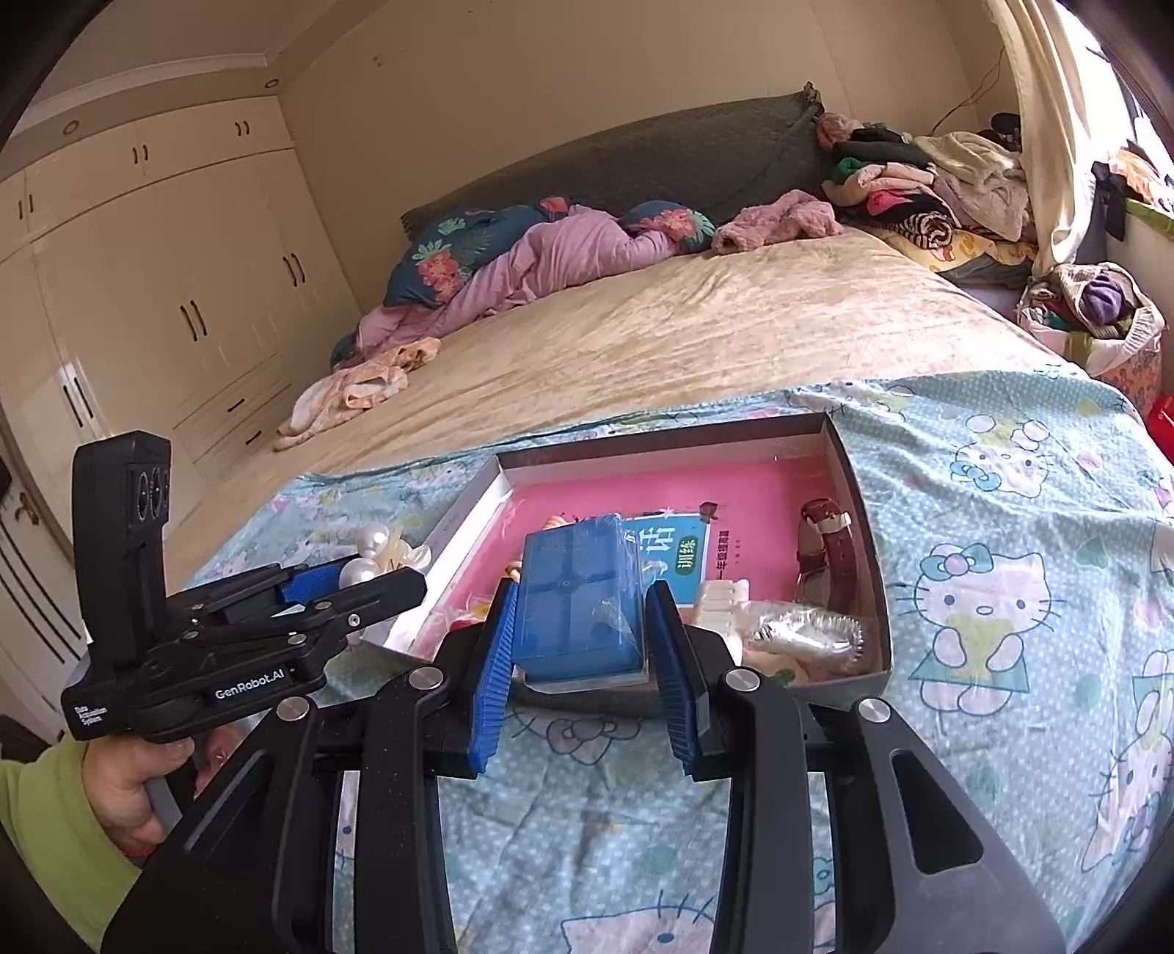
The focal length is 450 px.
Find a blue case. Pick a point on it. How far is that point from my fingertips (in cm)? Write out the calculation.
Where the fingertips would meet: at (587, 606), depth ≈ 12.9 cm
Blue case: at (577, 627), depth ≈ 10.4 cm
Forward = object depth − fingertip depth = 10.4 − 12.9 = -2.5 cm
Right of the fingertips ≈ -0.3 cm
Down from the fingertips ≈ -0.2 cm
Straight-line distance = √(forward² + right² + down²) = √((-2.5)² + (-0.3)² + (-0.2)²) = 2.5 cm
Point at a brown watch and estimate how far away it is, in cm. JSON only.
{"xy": [837, 581], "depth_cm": 17.6}
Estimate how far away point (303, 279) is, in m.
2.161
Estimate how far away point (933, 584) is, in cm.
19.0
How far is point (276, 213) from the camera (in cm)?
188.4
